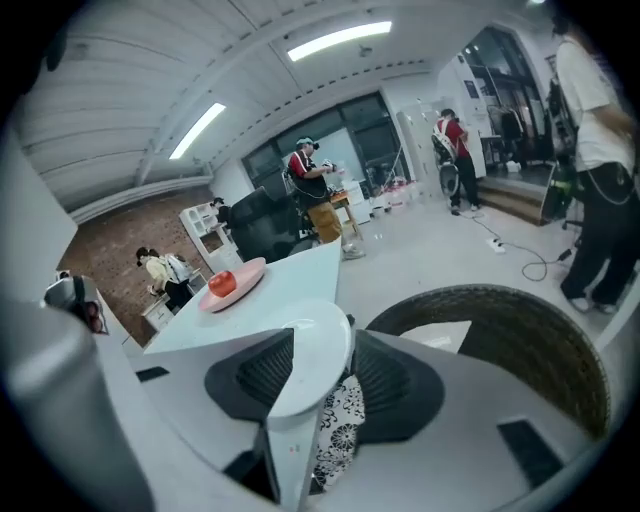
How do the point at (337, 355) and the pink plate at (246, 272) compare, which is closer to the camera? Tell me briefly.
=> Should be the point at (337, 355).
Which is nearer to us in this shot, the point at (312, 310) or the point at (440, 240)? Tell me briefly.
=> the point at (312, 310)
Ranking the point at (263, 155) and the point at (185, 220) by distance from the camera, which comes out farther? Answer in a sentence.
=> It would be the point at (263, 155).
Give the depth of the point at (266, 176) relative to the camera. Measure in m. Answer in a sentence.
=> The depth is 3.39 metres.
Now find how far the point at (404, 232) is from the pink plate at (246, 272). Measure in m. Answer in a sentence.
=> That's roughly 2.06 metres.
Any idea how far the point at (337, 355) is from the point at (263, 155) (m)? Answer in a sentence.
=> I get 4.25 metres.
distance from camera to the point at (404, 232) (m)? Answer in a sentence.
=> Its depth is about 1.96 metres.
